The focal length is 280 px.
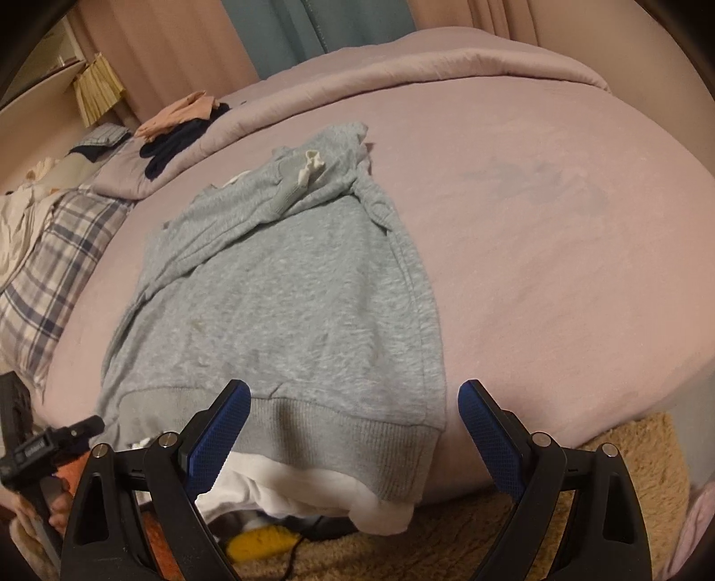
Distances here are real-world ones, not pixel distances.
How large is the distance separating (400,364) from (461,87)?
1.700ft

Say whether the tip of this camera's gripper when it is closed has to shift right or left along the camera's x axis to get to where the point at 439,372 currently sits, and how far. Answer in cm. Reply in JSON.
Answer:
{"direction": "right", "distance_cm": 3.8}

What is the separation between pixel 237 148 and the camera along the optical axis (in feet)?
1.592

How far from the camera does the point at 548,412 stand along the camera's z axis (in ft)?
0.311

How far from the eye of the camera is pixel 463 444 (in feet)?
0.341

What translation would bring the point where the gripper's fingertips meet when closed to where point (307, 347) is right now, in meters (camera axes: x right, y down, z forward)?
(-0.026, -0.016, 0.009)

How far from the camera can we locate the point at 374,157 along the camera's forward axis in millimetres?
267

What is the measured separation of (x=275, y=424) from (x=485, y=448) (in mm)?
91

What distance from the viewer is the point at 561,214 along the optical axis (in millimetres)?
149

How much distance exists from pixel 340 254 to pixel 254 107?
0.566 meters

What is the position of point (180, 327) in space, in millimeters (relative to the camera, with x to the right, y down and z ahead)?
(-143, 17, 192)

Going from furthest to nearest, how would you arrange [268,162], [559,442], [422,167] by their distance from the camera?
[268,162] → [422,167] → [559,442]

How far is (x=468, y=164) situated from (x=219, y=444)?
0.269 m

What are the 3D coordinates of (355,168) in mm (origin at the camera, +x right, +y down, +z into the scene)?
(-2, -129, 234)

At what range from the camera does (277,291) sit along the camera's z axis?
181mm

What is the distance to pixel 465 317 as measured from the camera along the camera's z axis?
137 millimetres

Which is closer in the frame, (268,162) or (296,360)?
(296,360)

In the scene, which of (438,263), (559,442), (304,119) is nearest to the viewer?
(559,442)

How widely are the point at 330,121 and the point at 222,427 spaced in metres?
0.470

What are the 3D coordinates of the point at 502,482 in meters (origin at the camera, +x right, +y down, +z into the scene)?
(0.045, 0.054, 0.064)

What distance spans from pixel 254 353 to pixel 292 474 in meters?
0.068

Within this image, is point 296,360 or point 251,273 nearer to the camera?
point 296,360

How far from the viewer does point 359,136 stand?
25.4 centimetres

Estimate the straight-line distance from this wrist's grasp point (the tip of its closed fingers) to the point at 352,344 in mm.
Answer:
19

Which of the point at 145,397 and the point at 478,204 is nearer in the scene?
the point at 145,397

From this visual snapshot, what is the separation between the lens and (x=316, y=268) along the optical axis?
0.598 ft

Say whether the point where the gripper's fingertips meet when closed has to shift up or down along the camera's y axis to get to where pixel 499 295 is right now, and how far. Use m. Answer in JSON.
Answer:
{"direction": "up", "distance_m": 0.043}
